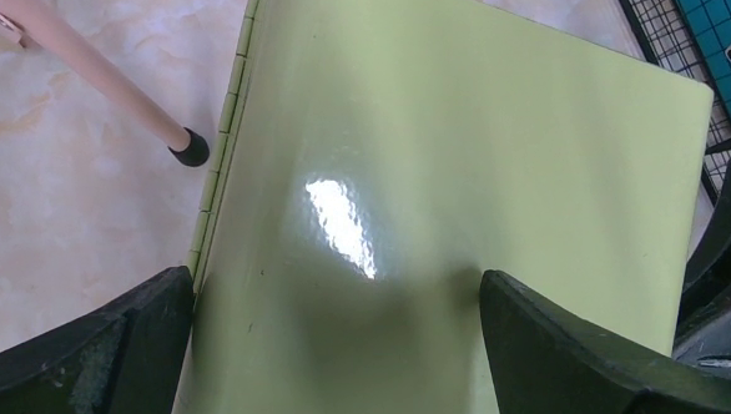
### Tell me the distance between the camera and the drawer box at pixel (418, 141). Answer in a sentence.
From where the picture was taken, the drawer box at pixel (418, 141) is about 14.6 cm away.

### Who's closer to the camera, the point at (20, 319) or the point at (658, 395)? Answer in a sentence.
Checking the point at (20, 319) against the point at (658, 395), the one with less depth is the point at (658, 395).

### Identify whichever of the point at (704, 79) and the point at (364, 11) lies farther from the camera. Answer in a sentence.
Of the point at (704, 79) and the point at (364, 11), the more remote from the camera is the point at (704, 79).

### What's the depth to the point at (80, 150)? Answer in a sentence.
The camera sees the point at (80, 150) at a depth of 32.4 cm.

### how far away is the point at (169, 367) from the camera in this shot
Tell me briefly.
The point at (169, 367) is at a depth of 12.4 cm.

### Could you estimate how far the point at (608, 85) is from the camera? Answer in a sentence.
The z-distance from the camera to the point at (608, 85) is 16.5 cm.

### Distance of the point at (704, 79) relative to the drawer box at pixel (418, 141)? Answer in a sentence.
The 3D distance between the drawer box at pixel (418, 141) and the point at (704, 79) comes to 32.5 cm.

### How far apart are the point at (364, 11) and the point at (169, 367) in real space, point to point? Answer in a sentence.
distance from the point at (364, 11) to the point at (169, 367) is roughly 10.1 cm

